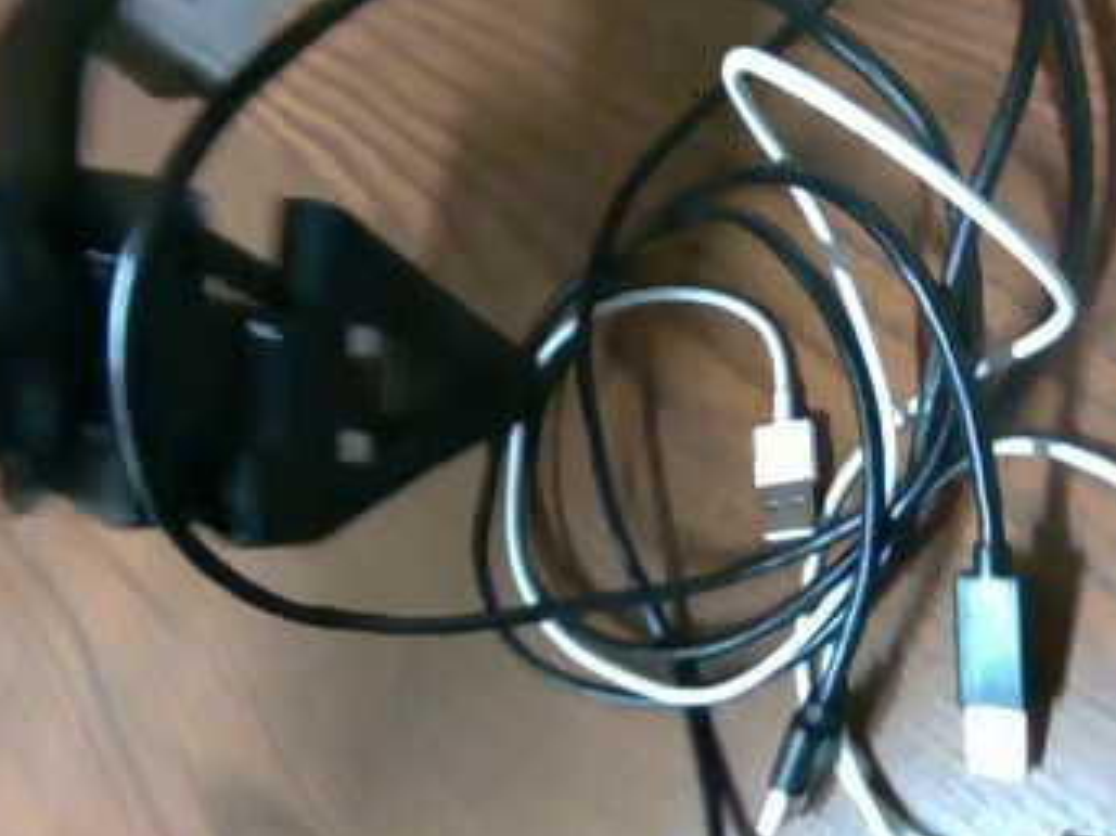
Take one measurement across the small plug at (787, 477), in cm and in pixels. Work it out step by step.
Physical size ≈ 2.7 cm
Opposite edges: (784, 422), (792, 539)
Size in pixels = √((792 - 784)² + (539 - 422)²) = 117 px
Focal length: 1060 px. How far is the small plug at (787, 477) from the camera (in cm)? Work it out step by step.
Distance = focal length × physical size / size in pixels = 1060 × 2.7 / 117 = 24.5 cm
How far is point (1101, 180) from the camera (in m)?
0.20
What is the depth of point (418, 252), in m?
0.34
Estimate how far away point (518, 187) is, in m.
0.31
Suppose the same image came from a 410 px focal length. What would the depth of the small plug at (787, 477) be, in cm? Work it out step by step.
Distance = focal length × physical size / size in pixels = 410 × 2.7 / 117 = 9.5 cm
